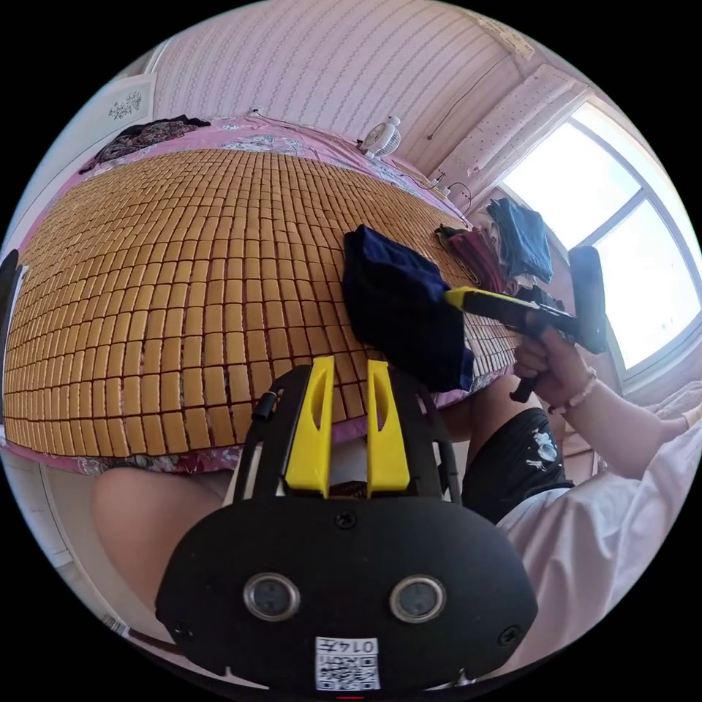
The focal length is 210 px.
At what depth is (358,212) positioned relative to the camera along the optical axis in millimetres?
545

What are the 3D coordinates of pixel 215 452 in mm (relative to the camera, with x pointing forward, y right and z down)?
(206, -170, 117)

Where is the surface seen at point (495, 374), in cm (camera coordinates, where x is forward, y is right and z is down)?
(54.3, 43.9, 5.1)

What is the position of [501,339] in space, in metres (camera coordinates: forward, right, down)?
(0.612, 0.522, -0.065)

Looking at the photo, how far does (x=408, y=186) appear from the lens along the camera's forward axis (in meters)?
1.00

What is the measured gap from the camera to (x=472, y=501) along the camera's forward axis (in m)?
0.34

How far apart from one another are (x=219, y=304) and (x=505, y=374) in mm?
795

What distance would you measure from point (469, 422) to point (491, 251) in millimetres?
633

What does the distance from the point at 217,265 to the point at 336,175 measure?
0.69 metres

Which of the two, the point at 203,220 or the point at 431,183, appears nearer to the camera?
the point at 203,220

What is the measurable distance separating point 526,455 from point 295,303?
21.44 inches

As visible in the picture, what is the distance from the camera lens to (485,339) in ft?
1.81

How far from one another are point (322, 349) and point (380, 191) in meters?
0.85

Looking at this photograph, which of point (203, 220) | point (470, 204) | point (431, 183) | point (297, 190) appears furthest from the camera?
point (470, 204)

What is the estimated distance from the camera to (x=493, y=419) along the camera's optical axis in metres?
0.47

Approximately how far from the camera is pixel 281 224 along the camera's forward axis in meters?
0.38

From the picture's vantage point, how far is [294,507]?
0.158 feet

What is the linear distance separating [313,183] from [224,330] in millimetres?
605

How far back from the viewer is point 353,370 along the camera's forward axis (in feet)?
1.02

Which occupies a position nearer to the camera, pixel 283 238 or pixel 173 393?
pixel 173 393

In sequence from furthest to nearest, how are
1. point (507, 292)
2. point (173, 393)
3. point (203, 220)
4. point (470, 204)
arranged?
point (470, 204) → point (507, 292) → point (203, 220) → point (173, 393)

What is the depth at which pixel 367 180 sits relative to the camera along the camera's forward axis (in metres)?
0.73

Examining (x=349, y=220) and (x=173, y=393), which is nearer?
(x=173, y=393)
